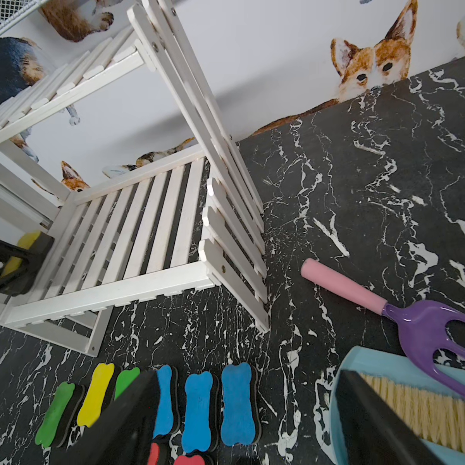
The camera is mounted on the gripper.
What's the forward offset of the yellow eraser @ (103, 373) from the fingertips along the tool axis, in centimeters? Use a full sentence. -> The axial distance from the jaws to the yellow eraser @ (103, 373) is 18.7 centimeters.
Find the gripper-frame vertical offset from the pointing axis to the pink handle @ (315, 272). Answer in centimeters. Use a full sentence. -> In the end effector's frame, the vertical correction needed to align with the pink handle @ (315, 272) is 9.5 centimeters down.
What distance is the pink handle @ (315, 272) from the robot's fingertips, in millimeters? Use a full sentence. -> The pink handle @ (315, 272) is located 243 millimeters from the end effector's fingertips.
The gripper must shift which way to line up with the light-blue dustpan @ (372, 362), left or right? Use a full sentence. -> Relative to the gripper, the light-blue dustpan @ (372, 362) is on the right.
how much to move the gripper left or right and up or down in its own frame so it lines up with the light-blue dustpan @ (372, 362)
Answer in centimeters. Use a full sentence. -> To line the gripper up with the light-blue dustpan @ (372, 362) in its own frame, it should move 12.1 centimeters right and 13.9 centimeters down.
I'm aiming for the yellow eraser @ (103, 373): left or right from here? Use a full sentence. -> In this image, the yellow eraser @ (103, 373) sits on the gripper's left.
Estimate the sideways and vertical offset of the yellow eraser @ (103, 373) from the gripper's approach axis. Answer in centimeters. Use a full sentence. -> The in-plane displacement from the gripper axis to the yellow eraser @ (103, 373) amounts to 21.4 centimeters left and 24.3 centimeters down.
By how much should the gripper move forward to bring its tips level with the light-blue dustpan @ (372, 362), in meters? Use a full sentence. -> The gripper's remaining advance to be level with the light-blue dustpan @ (372, 362) is 0.124 meters.
